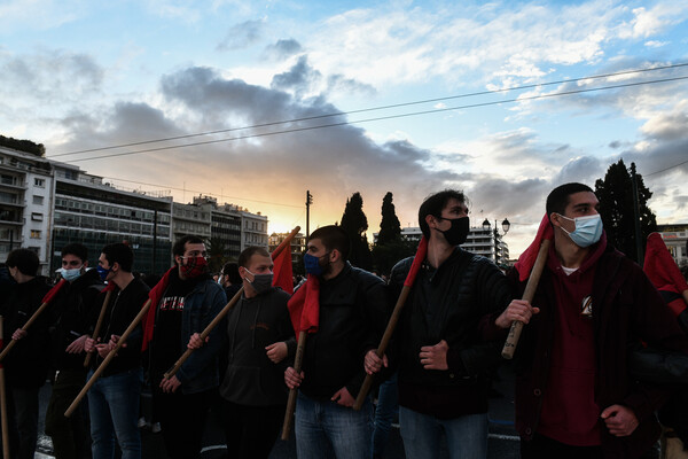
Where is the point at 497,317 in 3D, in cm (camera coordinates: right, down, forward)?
(83, 48, 243)

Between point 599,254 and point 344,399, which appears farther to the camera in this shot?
point 344,399

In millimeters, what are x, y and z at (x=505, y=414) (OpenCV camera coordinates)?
(2267, 2605, 6277)

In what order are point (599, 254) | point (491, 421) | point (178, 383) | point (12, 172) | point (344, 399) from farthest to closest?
1. point (12, 172)
2. point (491, 421)
3. point (178, 383)
4. point (344, 399)
5. point (599, 254)

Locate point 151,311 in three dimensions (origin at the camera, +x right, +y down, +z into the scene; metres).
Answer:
(-1.68, 0.72, 3.89)

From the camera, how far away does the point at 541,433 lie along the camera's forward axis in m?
2.30

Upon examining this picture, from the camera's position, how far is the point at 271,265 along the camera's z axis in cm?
376

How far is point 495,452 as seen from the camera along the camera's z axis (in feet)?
15.5

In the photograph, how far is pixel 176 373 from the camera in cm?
359

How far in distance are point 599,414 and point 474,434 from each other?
25.2 inches

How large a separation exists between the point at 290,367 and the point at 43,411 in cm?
577

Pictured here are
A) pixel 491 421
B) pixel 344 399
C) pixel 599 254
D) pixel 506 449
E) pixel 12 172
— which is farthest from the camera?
pixel 12 172

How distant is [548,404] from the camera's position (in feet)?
7.47

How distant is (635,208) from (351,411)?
17833mm

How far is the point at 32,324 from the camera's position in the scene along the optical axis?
14.4 ft

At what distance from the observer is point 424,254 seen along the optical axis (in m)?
2.87

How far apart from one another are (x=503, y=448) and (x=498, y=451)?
5.6 inches

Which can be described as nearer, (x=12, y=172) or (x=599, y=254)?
(x=599, y=254)

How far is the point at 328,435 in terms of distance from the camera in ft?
9.52

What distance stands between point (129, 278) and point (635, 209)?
18.2 metres

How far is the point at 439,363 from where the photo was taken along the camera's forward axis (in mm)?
2418

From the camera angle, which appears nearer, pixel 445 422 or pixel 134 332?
pixel 445 422

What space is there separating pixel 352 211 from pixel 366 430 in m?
53.3
